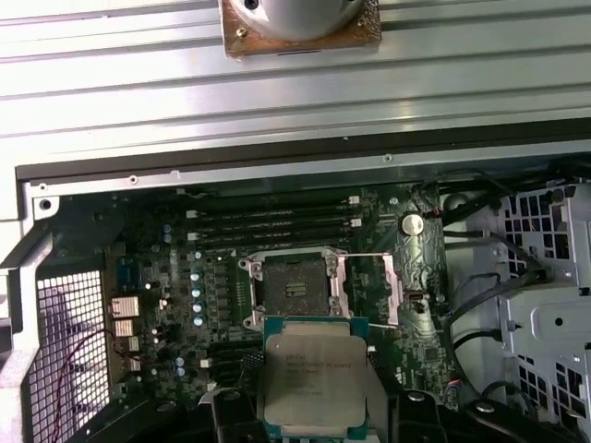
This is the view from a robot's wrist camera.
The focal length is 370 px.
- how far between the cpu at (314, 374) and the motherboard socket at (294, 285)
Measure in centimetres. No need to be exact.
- About 19 centimetres, straight-line.
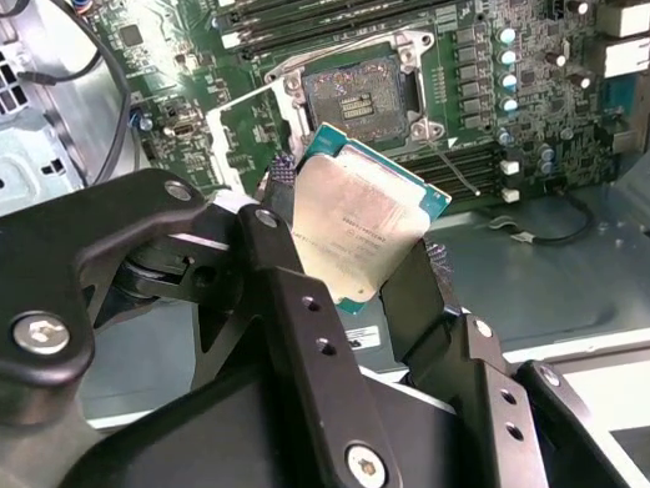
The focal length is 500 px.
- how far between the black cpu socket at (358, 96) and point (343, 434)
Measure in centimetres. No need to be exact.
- About 27 centimetres, straight-line.
